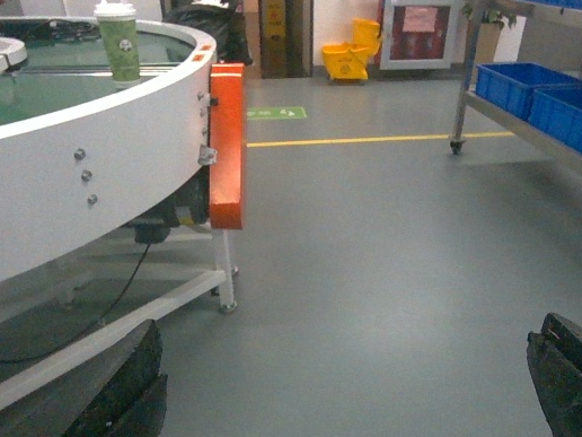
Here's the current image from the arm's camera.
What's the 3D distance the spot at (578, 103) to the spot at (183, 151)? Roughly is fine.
approx. 195 centimetres
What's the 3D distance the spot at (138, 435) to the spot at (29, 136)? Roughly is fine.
approx. 78 centimetres
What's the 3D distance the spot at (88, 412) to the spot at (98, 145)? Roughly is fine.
approx. 84 centimetres
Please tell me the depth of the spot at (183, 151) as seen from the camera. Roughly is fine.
approx. 107 centimetres
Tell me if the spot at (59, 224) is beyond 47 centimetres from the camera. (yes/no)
yes
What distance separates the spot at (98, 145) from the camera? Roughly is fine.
approx. 84 centimetres
